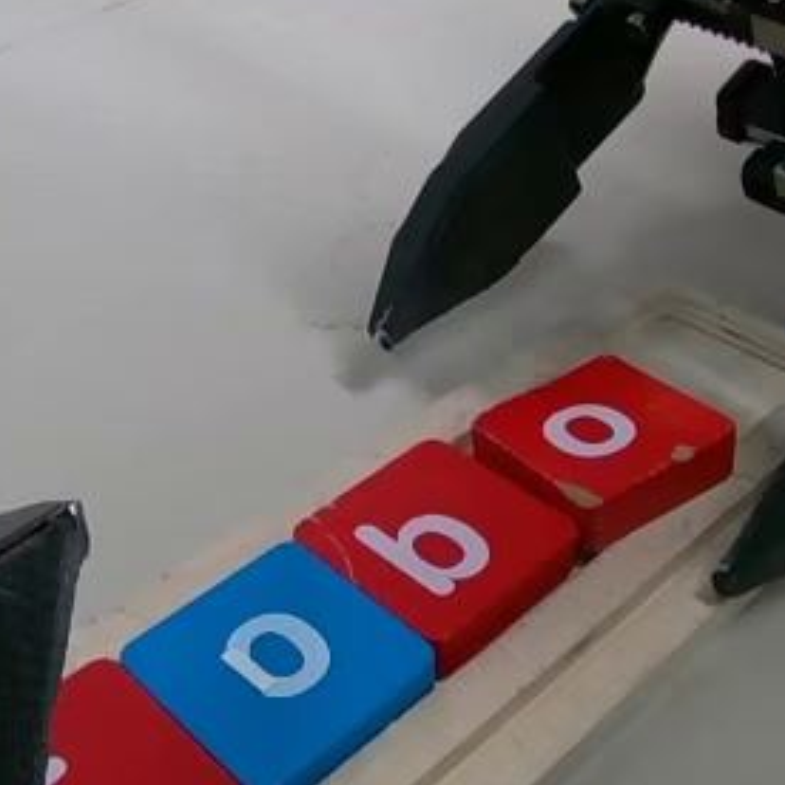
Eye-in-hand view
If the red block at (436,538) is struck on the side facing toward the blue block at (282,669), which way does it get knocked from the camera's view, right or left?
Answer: right
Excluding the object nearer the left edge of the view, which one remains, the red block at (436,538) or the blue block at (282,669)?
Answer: the red block
